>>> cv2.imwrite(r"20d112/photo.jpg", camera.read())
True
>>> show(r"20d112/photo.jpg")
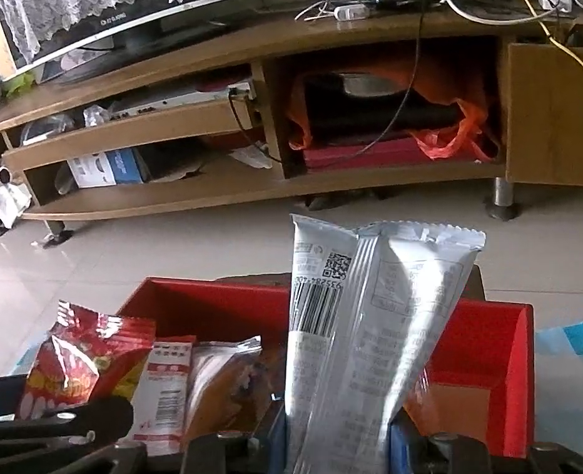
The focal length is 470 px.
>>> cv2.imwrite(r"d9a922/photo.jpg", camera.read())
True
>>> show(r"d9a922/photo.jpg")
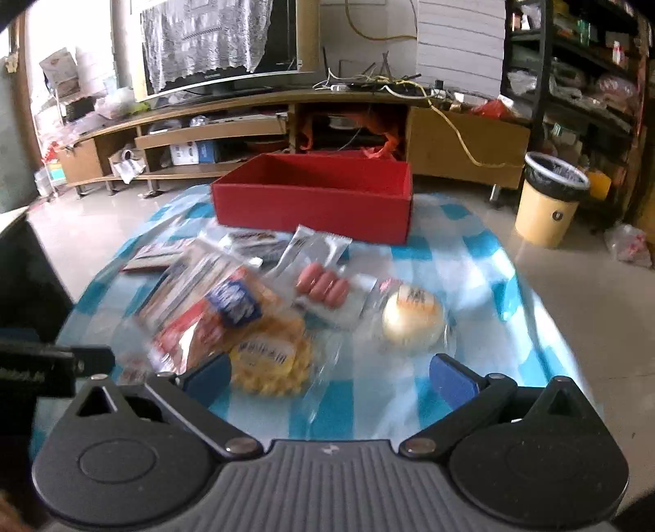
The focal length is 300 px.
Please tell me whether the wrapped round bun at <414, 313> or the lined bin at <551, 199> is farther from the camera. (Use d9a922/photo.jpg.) the lined bin
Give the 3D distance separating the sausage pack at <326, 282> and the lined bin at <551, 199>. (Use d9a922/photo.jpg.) about 855 millimeters
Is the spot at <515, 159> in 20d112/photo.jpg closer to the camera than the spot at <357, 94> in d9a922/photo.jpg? yes
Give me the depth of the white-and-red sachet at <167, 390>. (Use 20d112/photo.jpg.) about 268 millimeters
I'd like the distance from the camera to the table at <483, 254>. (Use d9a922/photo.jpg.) about 376 millimeters
